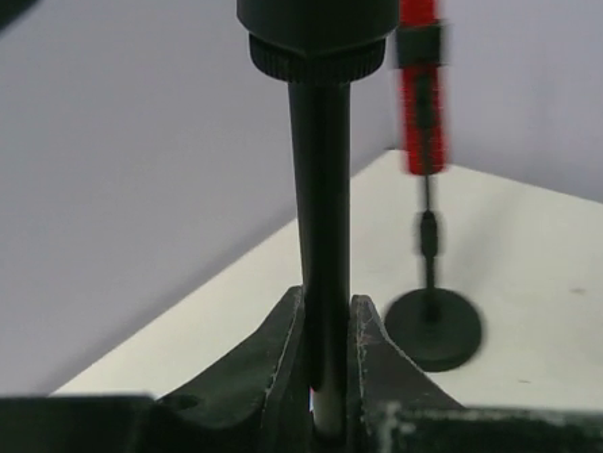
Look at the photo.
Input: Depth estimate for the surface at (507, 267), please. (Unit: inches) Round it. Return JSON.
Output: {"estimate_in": 24}
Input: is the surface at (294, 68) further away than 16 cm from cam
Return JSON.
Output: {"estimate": false}
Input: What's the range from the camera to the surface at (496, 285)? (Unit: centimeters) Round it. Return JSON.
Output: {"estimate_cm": 59}
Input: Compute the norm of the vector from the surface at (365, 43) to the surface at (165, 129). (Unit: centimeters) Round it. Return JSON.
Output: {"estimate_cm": 54}
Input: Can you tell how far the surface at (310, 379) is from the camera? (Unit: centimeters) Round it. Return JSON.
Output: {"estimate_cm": 9}
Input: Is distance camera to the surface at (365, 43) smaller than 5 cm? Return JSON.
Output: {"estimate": false}
